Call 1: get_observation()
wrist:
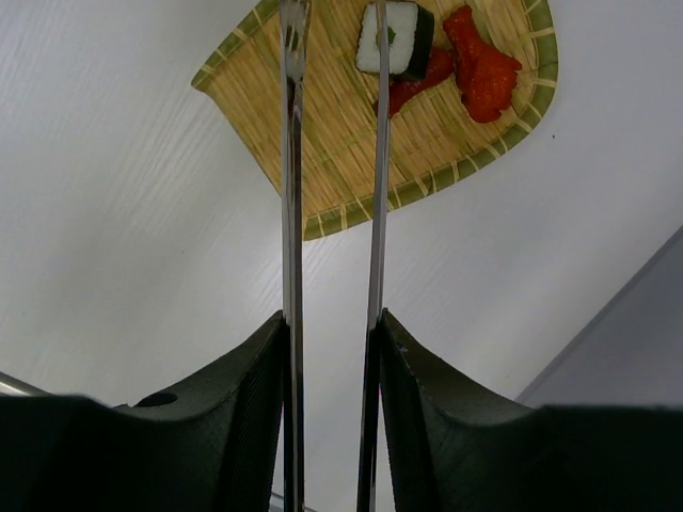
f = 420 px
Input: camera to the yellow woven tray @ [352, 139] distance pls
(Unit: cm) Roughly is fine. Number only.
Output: 29
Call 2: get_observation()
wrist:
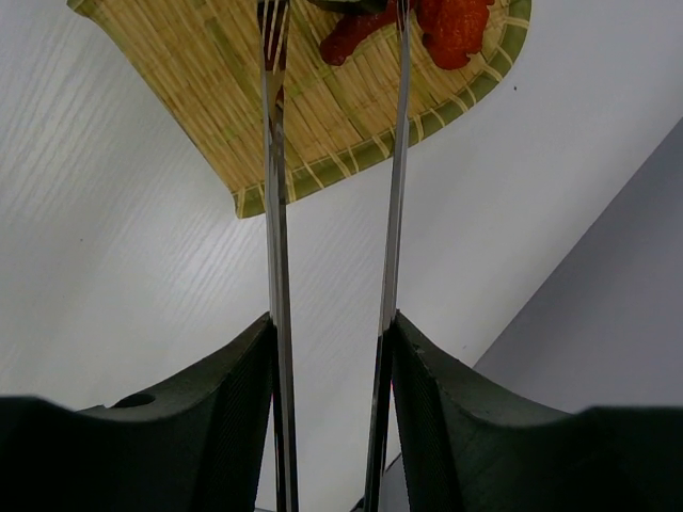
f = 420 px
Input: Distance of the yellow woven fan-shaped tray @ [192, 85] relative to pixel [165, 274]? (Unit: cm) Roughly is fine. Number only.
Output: 12
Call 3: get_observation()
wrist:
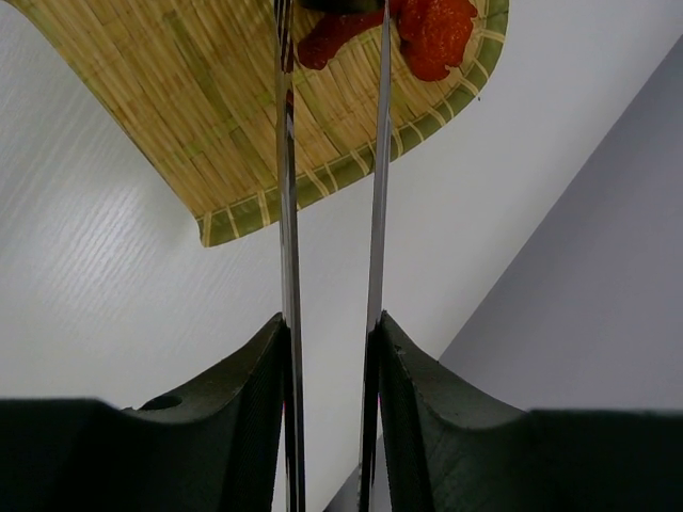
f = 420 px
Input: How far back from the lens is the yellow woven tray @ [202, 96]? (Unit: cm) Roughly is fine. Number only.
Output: 19
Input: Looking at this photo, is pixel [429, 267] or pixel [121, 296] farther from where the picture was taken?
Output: pixel [429, 267]
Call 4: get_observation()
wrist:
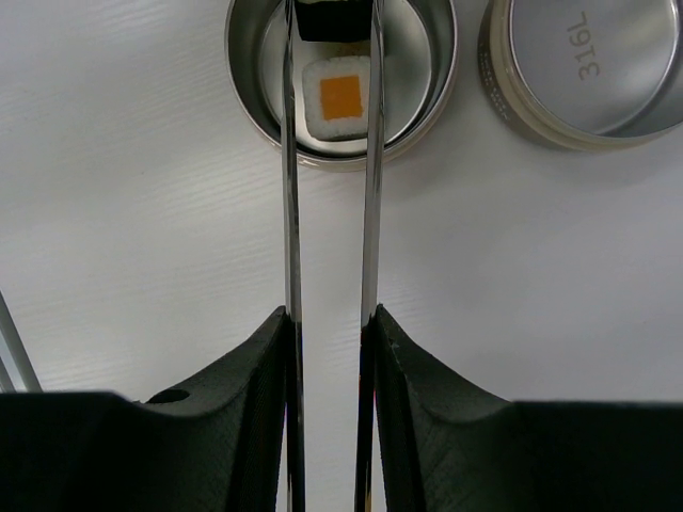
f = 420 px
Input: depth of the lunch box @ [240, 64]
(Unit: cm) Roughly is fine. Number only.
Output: 22
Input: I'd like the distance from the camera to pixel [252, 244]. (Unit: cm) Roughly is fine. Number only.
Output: 27
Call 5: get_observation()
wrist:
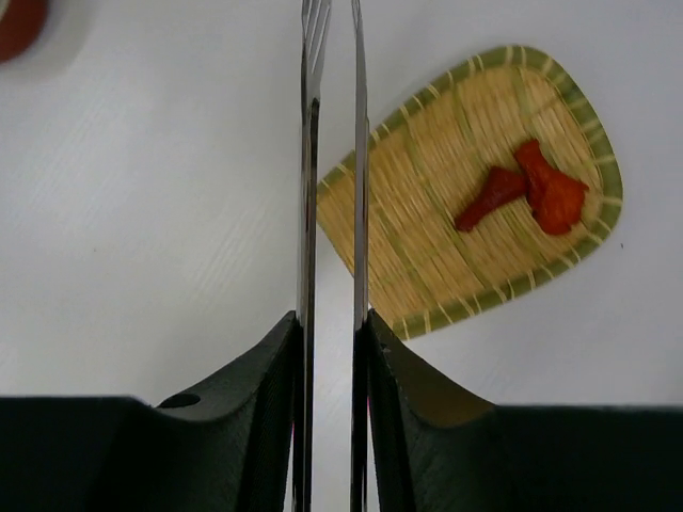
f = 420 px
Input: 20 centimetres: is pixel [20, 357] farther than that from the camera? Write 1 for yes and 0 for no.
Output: 1
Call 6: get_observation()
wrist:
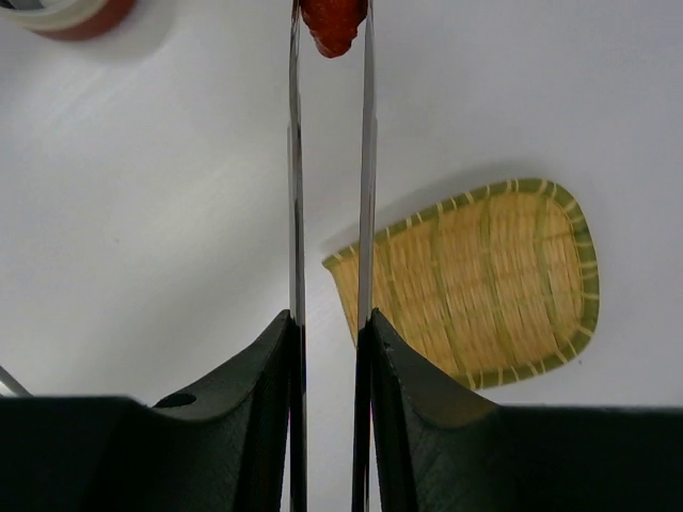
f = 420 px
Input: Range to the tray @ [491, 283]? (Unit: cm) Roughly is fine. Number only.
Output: 36
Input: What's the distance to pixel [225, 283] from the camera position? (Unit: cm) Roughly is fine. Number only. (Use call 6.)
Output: 36
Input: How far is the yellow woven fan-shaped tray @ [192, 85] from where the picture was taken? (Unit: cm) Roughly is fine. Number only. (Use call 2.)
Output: 21
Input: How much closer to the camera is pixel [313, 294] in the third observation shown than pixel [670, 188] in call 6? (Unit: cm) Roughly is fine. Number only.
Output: 7
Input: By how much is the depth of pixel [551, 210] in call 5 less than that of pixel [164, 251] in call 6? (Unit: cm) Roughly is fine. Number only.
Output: 5
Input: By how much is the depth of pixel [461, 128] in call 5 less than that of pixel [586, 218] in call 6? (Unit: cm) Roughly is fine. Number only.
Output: 5
